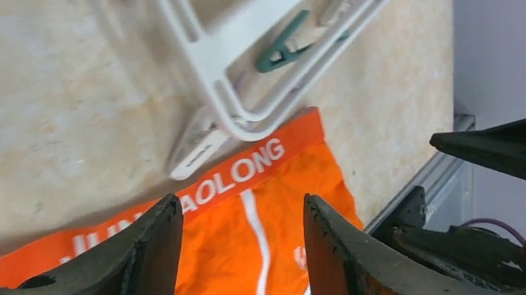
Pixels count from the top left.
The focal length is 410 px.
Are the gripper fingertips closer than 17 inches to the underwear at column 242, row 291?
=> yes
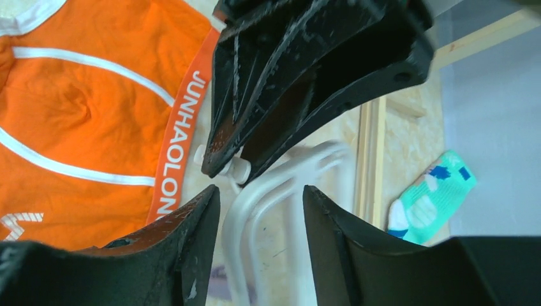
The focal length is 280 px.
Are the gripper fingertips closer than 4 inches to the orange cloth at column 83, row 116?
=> no
